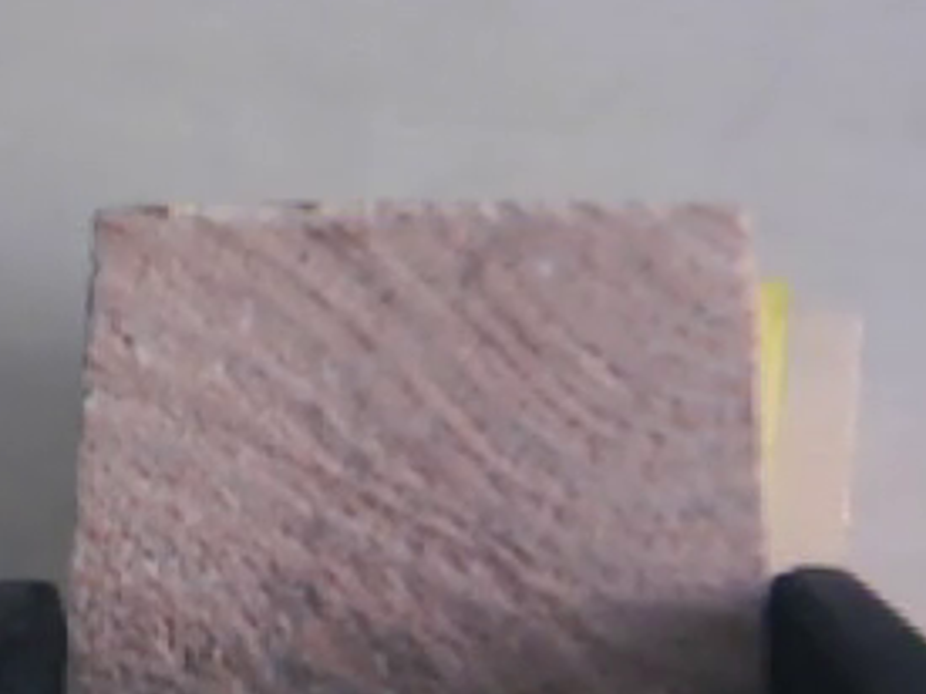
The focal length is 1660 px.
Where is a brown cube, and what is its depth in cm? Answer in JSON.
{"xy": [415, 581], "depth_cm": 11.0}
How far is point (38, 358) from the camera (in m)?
0.335
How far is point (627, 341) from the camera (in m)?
0.112
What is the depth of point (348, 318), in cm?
11.4
